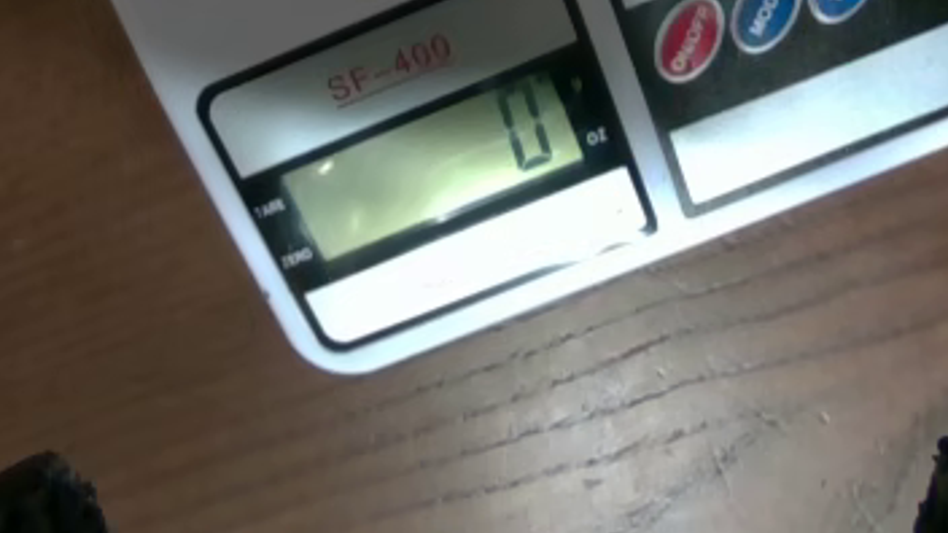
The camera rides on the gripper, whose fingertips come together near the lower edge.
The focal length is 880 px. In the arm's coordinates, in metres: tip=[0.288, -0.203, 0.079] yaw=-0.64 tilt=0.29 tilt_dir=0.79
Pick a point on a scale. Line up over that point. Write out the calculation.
Scale: pixel (526, 55)
Going straight down, the gripper lands at: (492, 318)
Error right in the picture ≈ 0.005 m
Error up in the picture ≈ 0.050 m
Picture right, in the arm's axes = (cos(yaw), sin(yaw)) = (cos(-0.64), sin(-0.64)) = (0.802, -0.597)
Picture up, in the arm's axes = (-sin(yaw), cos(yaw)) = (0.597, 0.802)
Move = error right * picture right + error up * picture up = 0.005 * (0.802, -0.597) + 0.050 * (0.597, 0.802) = (0.034, 0.037) m
Goal = tip + move = (0.288, -0.203) + (0.034, 0.037) = (0.322, -0.166) m
Length of the move = sqrt(0.034^2 + 0.037^2) = 0.050 m
Already lined up (within 0.02 m)? 0.050 >= 0.02, so no
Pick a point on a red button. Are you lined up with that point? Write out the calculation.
Red button: pixel (688, 36)
Going straight down, the gripper lands at: (492, 318)
Error right in the picture ≈ 0.034 m
Error up in the picture ≈ 0.053 m
Picture right, in the arm's axes = (cos(yaw), sin(yaw)) = (cos(-0.64), sin(-0.64)) = (0.802, -0.597)
Picture up, in the arm's axes = (-sin(yaw), cos(yaw)) = (0.597, 0.802)
Move = error right * picture right + error up * picture up = 0.034 * (0.802, -0.597) + 0.053 * (0.597, 0.802) = (0.059, 0.022) m
Goal = tip + move = (0.288, -0.203) + (0.059, 0.022) = (0.347, -0.181) m
Length of the move = sqrt(0.059^2 + 0.022^2) = 0.063 m
Lined up (within 0.02 m)? 0.063 >= 0.02, so no
